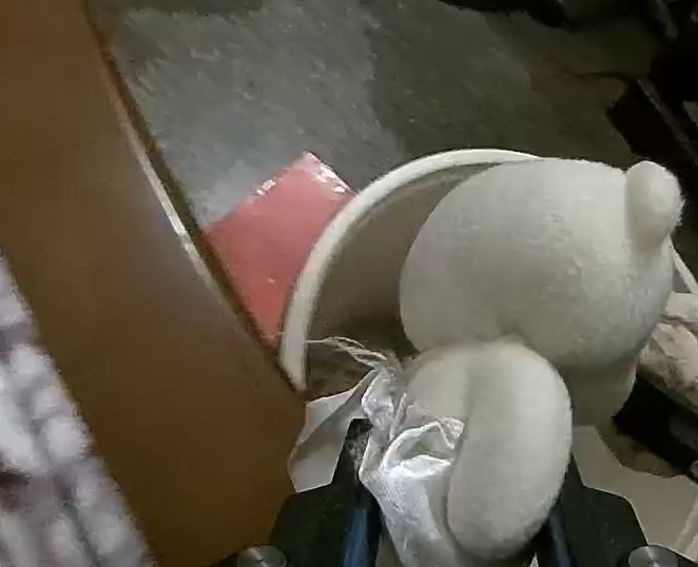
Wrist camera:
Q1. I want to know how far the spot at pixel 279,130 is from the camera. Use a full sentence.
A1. In this image, the depth of the spot at pixel 279,130 is roughly 0.796 m.

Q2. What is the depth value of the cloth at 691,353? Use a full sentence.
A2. The estimated depth of the cloth at 691,353 from the camera is 0.164 m.

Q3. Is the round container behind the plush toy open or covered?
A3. Open

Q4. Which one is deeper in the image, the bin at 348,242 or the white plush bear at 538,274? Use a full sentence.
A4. Checking the white plush bear at 538,274 against the bin at 348,242, the farther from the camera turns out to be the bin.

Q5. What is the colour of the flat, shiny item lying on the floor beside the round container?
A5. Pinkish red

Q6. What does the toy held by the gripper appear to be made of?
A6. It appears to be made of soft, fuzzy plush fabric.

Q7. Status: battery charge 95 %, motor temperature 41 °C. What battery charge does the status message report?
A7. 95 %

